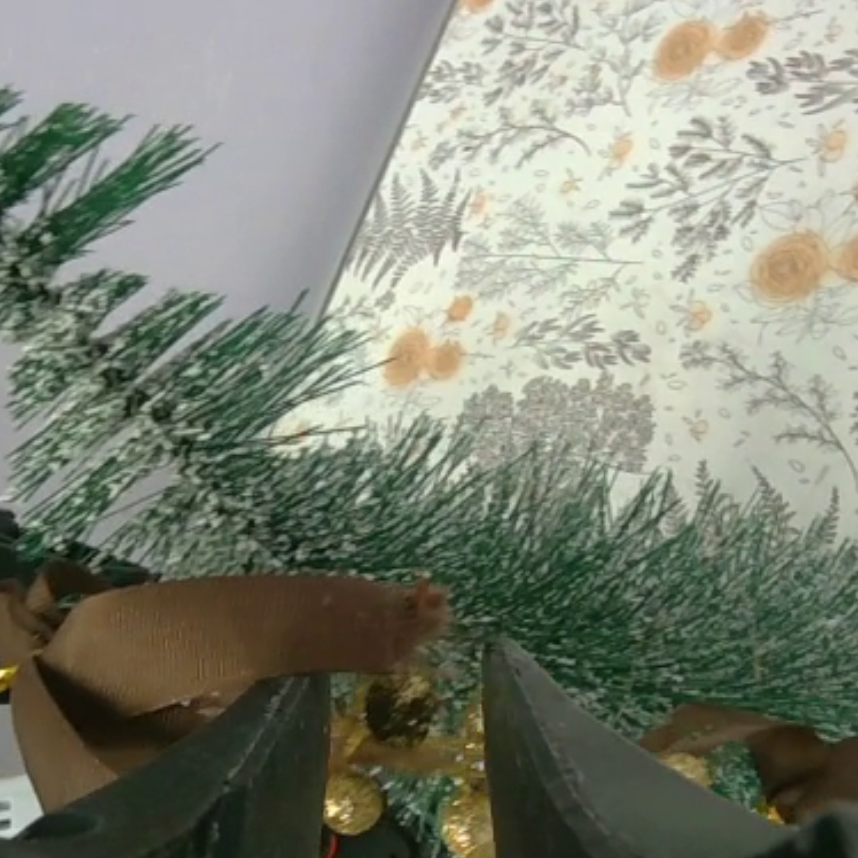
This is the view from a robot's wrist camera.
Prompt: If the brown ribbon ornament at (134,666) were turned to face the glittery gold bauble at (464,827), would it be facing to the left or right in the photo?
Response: right

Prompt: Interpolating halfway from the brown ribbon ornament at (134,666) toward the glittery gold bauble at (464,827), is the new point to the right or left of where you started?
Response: right

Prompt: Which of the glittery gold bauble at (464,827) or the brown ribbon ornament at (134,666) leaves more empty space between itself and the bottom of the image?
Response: the brown ribbon ornament

